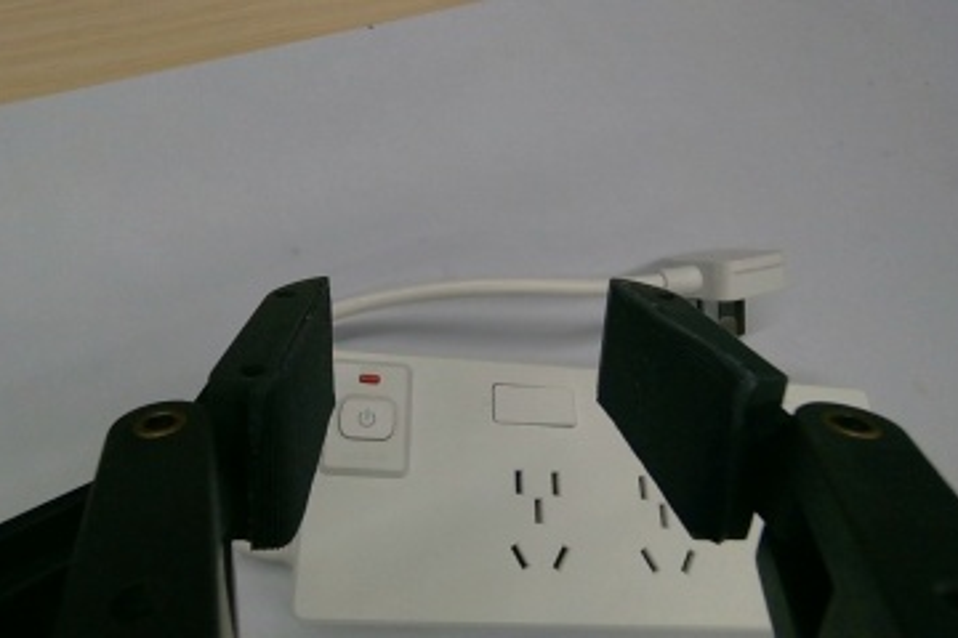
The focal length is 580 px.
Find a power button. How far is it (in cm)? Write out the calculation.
Pixel: (368, 416)
Endpoints: (367, 397), (367, 439)
Size in the image = 439 − 397 = 42 px
Real size ≈ 1.4 cm
Distance = focal length × real size / size in the image = 580 × 1.4 / 42 = 19.3 cm
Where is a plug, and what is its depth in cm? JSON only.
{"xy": [743, 272], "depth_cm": 22.6}
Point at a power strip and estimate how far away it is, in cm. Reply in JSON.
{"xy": [493, 519], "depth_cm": 18.6}
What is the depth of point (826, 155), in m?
0.30
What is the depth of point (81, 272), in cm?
22.2
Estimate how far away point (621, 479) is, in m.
0.20
